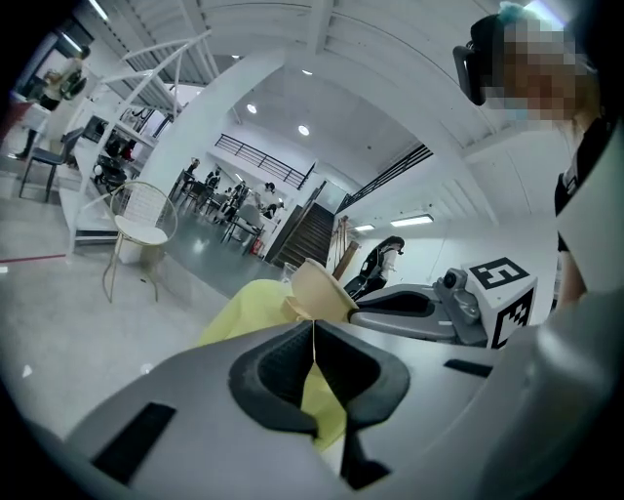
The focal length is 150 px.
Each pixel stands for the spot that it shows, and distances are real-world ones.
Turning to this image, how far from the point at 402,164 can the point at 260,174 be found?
19.282 ft

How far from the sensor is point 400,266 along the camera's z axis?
118.61 inches

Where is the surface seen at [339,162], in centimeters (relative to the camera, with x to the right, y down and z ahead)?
(135.8, -428.3, 663.8)

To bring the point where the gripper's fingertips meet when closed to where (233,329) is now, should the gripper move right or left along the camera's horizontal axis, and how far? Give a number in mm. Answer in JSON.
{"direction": "left", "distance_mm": 206}

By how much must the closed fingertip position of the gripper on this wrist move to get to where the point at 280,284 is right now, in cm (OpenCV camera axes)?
(-13.9, 9.3, 47.4)

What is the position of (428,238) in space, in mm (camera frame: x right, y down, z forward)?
(2445, -214, 2634)

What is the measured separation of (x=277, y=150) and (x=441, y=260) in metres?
7.663

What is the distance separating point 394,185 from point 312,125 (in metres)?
5.103

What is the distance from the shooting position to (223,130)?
18.139ft

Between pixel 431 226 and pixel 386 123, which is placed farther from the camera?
pixel 386 123

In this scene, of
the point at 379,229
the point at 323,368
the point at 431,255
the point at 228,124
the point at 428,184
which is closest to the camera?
the point at 323,368

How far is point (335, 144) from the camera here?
18.994 ft

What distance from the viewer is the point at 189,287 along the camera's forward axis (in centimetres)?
98.1

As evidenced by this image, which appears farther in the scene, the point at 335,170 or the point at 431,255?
the point at 335,170

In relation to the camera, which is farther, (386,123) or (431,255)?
(386,123)

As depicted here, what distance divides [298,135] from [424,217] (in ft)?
22.030

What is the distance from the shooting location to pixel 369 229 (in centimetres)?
478.5

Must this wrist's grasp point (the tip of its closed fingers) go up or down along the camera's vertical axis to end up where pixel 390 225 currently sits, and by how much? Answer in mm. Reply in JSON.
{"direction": "up", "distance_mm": 766}

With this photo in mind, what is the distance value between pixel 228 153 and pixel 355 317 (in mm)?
8371

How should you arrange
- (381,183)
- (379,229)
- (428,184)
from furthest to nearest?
(379,229)
(381,183)
(428,184)

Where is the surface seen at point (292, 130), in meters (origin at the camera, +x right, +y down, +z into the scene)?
(-0.968, -5.644, 5.873)

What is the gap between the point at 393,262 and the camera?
1905 mm

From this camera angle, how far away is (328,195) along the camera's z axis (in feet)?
23.149

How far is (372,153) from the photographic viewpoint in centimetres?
538.7

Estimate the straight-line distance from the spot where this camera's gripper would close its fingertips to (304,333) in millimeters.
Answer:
24

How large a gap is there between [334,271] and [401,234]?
82.51 inches

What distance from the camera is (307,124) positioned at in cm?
529.6
